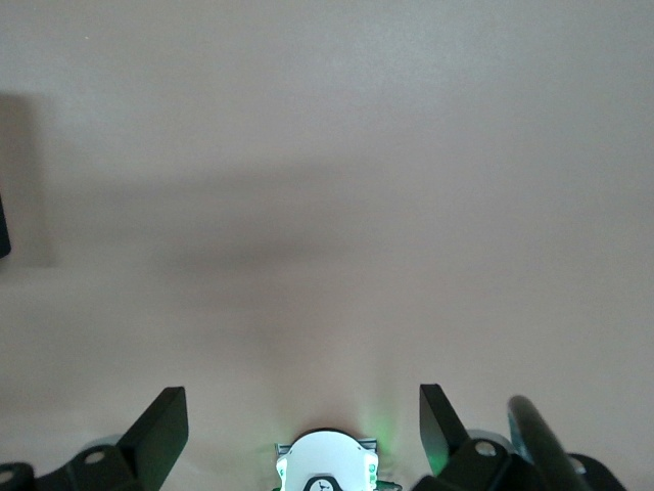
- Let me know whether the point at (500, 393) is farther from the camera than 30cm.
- yes
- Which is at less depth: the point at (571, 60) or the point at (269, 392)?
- the point at (571, 60)
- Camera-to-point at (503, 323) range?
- ~63.2cm
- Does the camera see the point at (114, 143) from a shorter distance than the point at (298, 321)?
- yes
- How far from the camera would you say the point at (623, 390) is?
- ~66.6cm
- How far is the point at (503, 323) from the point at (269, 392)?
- ~40.9cm
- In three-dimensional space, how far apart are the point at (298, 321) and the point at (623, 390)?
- ~56.4cm
